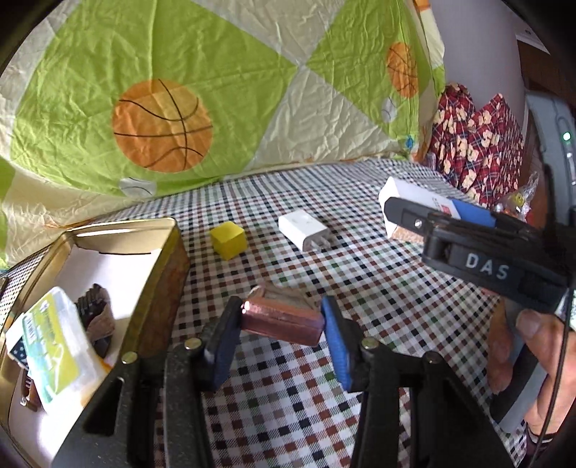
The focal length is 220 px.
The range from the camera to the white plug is 224 mm.
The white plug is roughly 38 mm across.
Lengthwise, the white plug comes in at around 57 mm.
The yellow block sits 215 mm from the camera.
